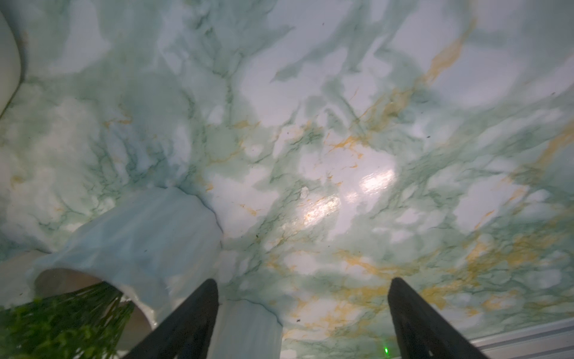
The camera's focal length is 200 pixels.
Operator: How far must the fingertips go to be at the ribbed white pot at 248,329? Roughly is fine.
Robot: Around 15 cm, I'd say.
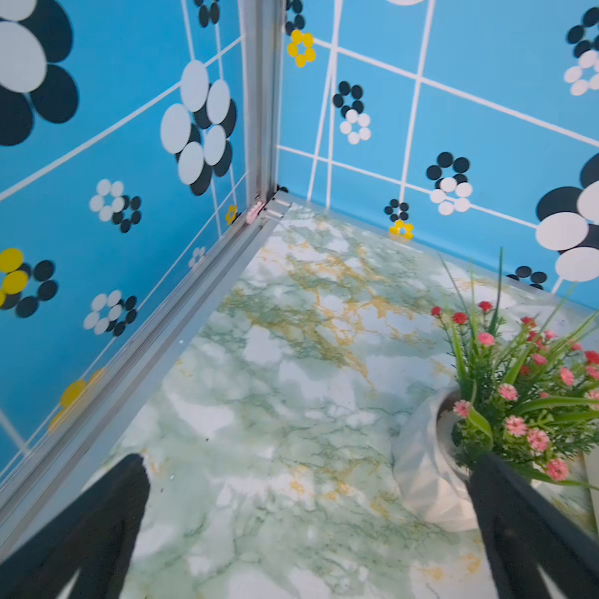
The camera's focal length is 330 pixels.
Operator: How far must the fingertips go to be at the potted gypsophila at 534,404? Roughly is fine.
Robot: Around 17 cm, I'd say.
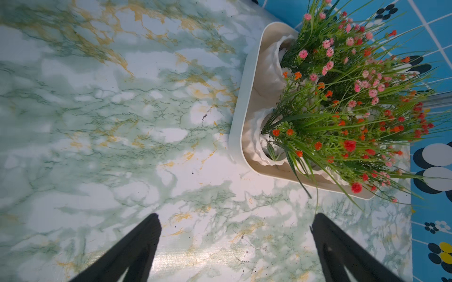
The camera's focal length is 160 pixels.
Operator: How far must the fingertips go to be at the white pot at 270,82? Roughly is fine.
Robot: Around 24 cm, I'd say.
